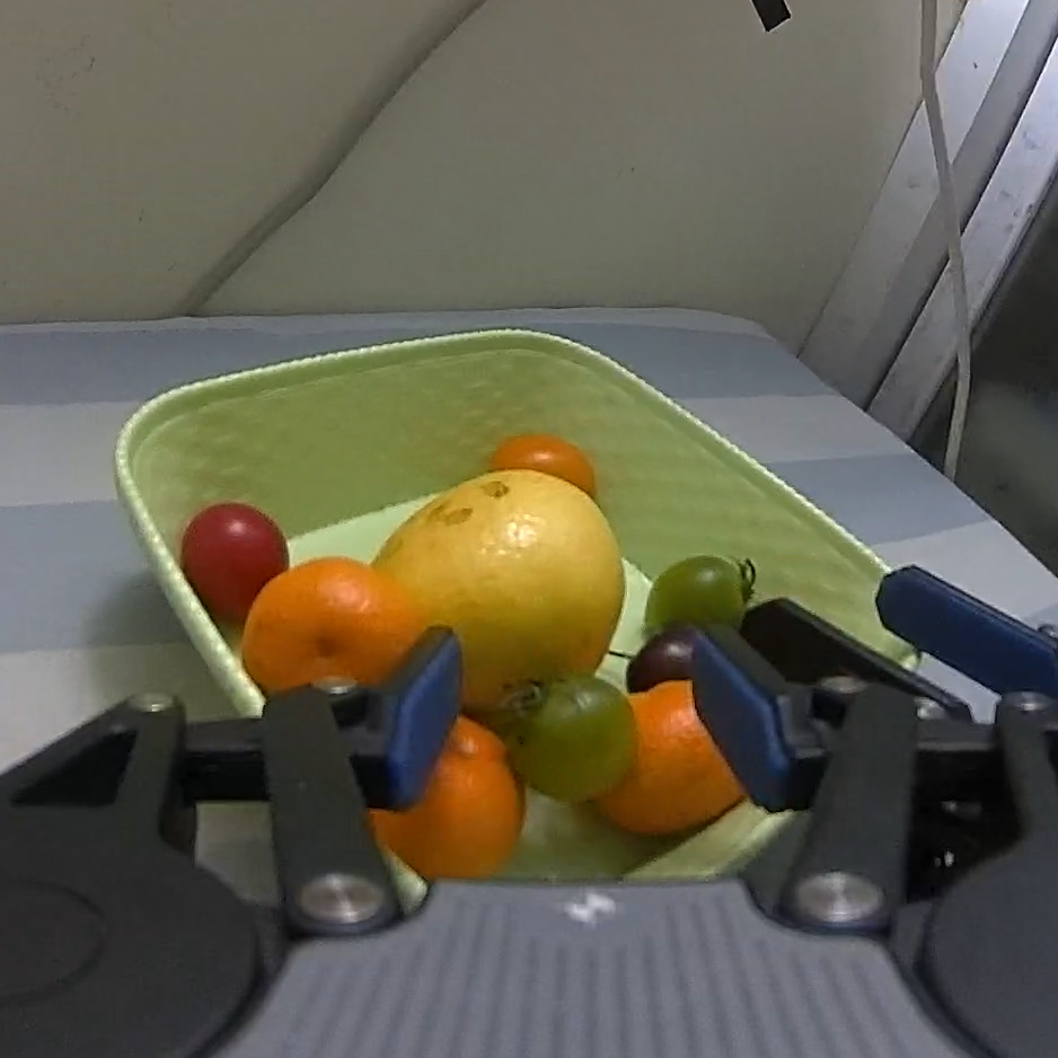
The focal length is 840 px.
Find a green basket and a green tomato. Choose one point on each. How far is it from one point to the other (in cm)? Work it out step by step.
Green basket: at (333, 442), depth ≈ 24.0 cm
Green tomato: at (703, 590), depth ≈ 23.8 cm
Offset across the image ≈ 11.6 cm
Depth offset = 24.0 − 23.8 = 0.2 cm
Straight-line distance = √(offset across the image² + depth offset²) = √(11.6² + 0.2²) = 11.6 cm
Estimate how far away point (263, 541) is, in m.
0.200
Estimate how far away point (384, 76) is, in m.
0.322
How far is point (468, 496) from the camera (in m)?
0.186
